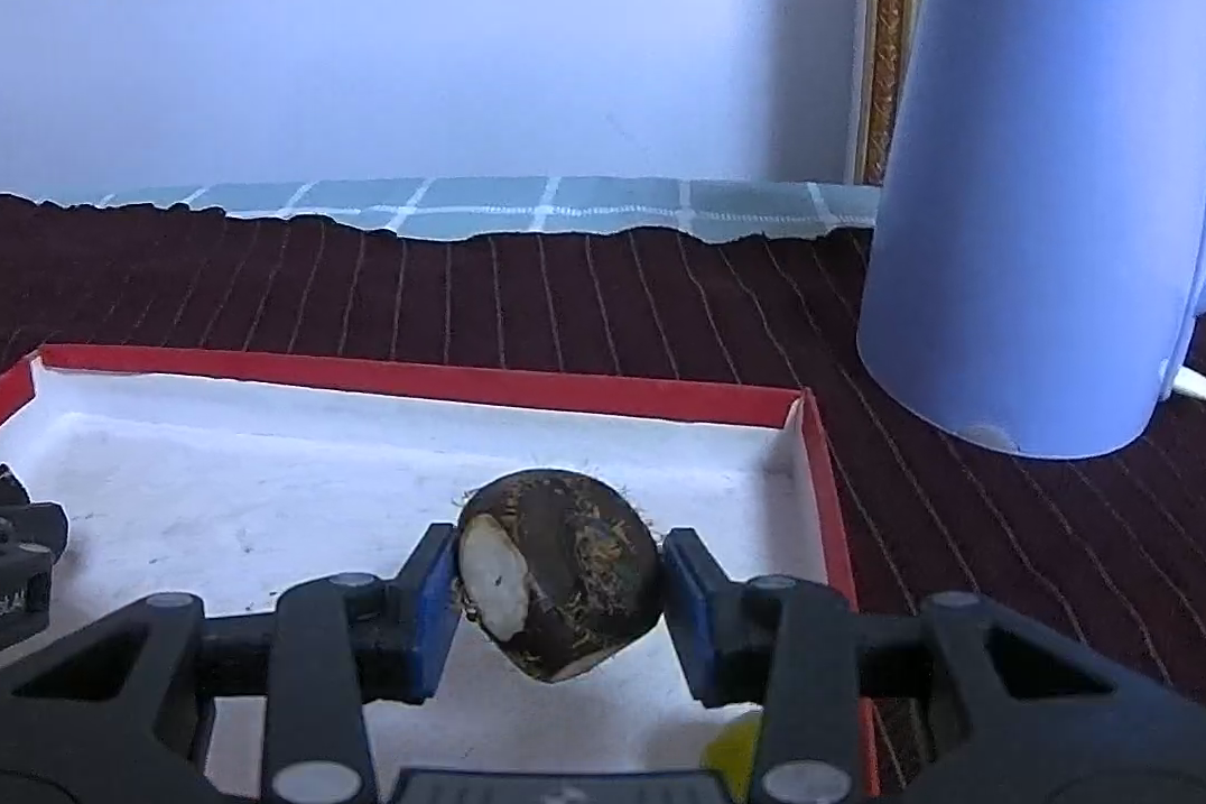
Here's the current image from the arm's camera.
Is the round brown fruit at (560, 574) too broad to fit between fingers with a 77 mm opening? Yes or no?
no

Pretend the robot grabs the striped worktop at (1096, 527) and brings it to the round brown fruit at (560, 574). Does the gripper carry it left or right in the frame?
left

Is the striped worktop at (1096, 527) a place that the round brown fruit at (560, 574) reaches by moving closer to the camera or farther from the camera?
farther

